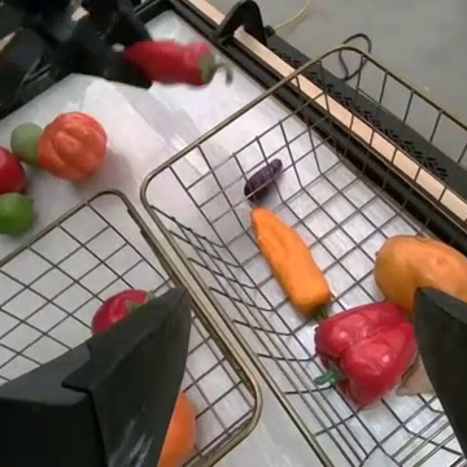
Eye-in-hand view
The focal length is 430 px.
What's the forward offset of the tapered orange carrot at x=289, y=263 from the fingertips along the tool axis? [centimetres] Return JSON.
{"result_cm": 25.0}
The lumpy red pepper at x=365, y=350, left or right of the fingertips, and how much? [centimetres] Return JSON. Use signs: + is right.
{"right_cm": 6.2}
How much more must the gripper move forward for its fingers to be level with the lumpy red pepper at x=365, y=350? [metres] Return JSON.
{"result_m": 0.164}
